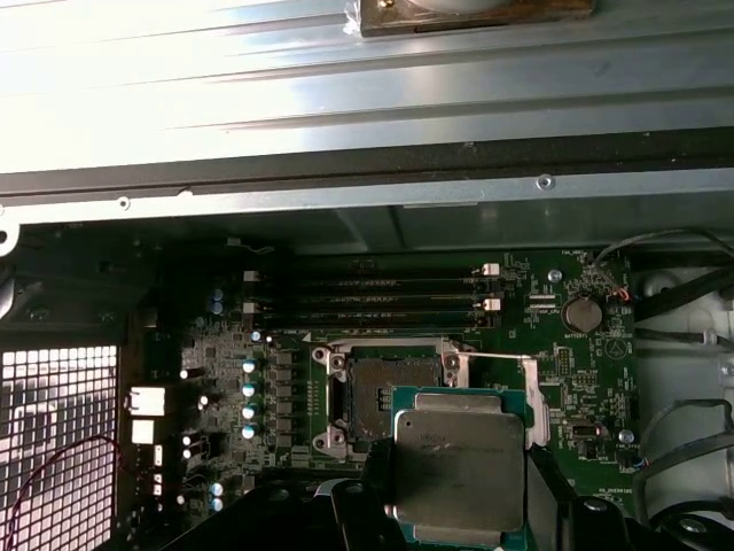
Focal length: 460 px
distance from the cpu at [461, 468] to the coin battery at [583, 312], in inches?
6.2 inches
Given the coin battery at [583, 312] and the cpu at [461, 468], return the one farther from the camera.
The coin battery
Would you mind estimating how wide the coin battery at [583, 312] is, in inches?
0.9 inches
